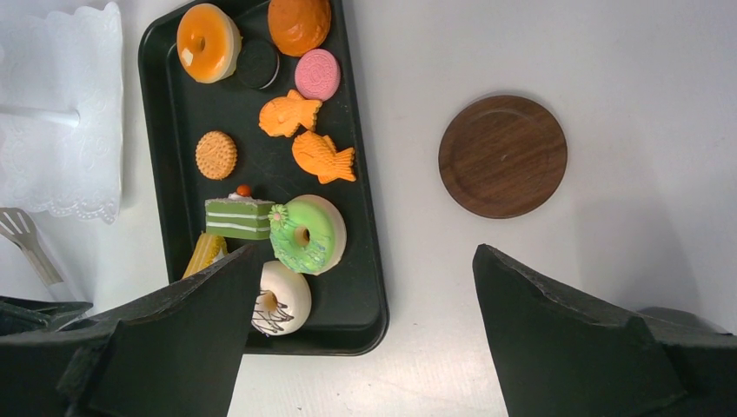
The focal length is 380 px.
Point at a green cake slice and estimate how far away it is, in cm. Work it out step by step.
Location: (240, 217)
Endpoints: (236, 238), (241, 199)
Apparent span = √((241 - 236)² + (238 - 199)²) = 39 px
Physical span ≈ 3.8 cm
Distance = focal length · physical span / apparent span = 380 · 3.8 / 39 = 37.0 cm
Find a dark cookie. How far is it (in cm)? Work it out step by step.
Location: (257, 62)
Endpoints: (254, 89), (263, 40)
Apparent span = √((263 - 254)² + (89 - 40)²) = 50 px
Physical span ≈ 4.5 cm
Distance = focal length · physical span / apparent span = 380 · 4.5 / 50 = 34.2 cm
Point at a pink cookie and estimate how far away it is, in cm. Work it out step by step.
Location: (316, 74)
Endpoints: (317, 49), (317, 99)
Apparent span = 99 - 49 = 50 px
Physical span ≈ 4.3 cm
Distance = focal length · physical span / apparent span = 380 · 4.3 / 50 = 32.7 cm
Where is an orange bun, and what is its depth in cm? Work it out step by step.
Location: (299, 23)
Endpoints: (268, 28), (330, 28)
Apparent span = 330 - 268 = 62 px
Physical span ≈ 5.5 cm
Distance = focal length · physical span / apparent span = 380 · 5.5 / 62 = 33.7 cm
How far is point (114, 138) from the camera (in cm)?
43.4
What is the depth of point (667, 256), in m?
0.240
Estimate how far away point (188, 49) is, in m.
0.353
